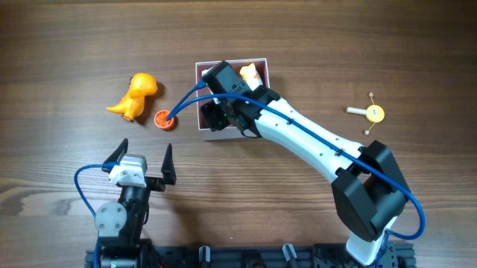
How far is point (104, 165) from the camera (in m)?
0.694
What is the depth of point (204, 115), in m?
0.765
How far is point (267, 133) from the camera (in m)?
0.572
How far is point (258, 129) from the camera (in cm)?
58.4
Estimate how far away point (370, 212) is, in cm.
46.1
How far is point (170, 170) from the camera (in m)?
0.694
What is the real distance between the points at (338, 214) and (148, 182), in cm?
37.3
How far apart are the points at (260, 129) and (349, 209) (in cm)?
19.6
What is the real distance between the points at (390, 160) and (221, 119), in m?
0.390
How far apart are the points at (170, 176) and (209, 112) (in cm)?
16.1
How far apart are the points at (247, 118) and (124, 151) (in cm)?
31.8
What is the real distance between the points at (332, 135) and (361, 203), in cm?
10.5
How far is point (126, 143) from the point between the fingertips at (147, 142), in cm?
4.8
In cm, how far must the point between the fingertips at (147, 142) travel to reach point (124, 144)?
4.9
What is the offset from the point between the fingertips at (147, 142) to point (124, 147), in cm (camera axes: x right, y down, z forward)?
-5.1, 1.0, -0.1
